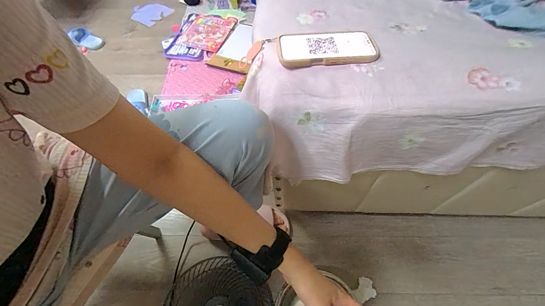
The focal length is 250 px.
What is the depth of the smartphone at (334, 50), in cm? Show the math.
Edges: (277, 53), (377, 45)
Real size across the view ≈ 16.8 cm
Size in the image = √((377 − 277)² + (53 − 45)²) = 100 px
Distance = focal length × real size ÷ size in the image = 250 × 16.8 ÷ 100 = 42.0 cm
